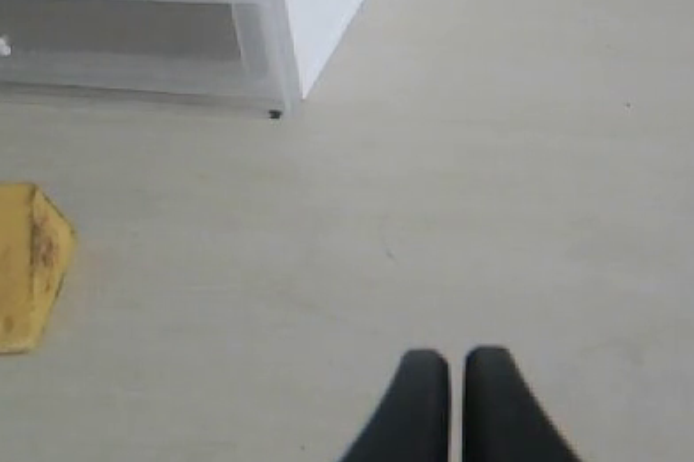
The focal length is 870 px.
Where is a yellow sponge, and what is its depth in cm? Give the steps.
Location: (6, 268)
Endpoints: (13, 183), (13, 353)
Apparent size = 353 - 183 = 170 px
True size ≈ 7.2 cm
Depth = focal length * true size / apparent size = 870 * 7.2 / 170 = 36.8 cm
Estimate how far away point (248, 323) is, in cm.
36.7
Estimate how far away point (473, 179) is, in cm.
44.0
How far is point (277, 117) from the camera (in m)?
0.50
